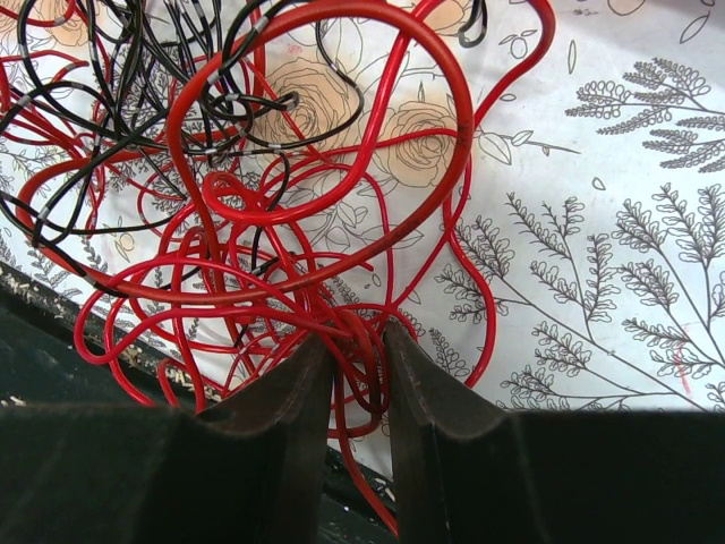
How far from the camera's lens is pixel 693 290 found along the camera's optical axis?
124mm

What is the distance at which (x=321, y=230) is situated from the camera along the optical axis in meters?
0.154

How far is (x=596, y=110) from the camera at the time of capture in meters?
0.123

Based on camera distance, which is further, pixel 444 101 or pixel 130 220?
pixel 130 220

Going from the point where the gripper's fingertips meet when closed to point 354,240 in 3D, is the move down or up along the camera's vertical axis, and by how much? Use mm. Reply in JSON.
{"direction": "up", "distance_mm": 31}

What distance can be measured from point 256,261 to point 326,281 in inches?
1.00

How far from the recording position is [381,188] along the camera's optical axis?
0.476ft

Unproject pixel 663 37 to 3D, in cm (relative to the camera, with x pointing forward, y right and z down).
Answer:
(11.5, 7.9, -6.3)

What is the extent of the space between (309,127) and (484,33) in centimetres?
6.0

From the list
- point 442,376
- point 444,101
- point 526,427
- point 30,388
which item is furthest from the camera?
point 30,388

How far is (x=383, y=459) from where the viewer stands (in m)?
0.163

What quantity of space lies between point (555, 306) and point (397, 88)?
0.083m

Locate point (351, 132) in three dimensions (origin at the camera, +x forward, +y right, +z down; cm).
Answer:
(14.4, -0.4, -4.7)

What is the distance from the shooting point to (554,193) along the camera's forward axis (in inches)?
5.12

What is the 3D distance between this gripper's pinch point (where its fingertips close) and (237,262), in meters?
0.048

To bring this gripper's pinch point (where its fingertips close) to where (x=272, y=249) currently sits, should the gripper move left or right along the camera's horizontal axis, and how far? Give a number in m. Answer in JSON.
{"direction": "left", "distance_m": 0.030}

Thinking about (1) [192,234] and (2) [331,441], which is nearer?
(1) [192,234]

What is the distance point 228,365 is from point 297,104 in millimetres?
102

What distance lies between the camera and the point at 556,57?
12.3 cm

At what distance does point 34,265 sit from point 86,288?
1.22 inches

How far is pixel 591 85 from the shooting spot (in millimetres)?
122

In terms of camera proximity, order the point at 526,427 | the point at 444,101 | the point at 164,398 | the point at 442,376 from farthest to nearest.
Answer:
the point at 164,398 > the point at 444,101 > the point at 442,376 > the point at 526,427

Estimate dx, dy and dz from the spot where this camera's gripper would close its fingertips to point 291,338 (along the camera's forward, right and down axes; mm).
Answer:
(10, -24, 3)

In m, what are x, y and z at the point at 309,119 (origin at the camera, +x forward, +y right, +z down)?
(0.148, -0.018, -0.052)

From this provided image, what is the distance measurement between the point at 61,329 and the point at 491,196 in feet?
0.688

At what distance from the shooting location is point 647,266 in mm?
126
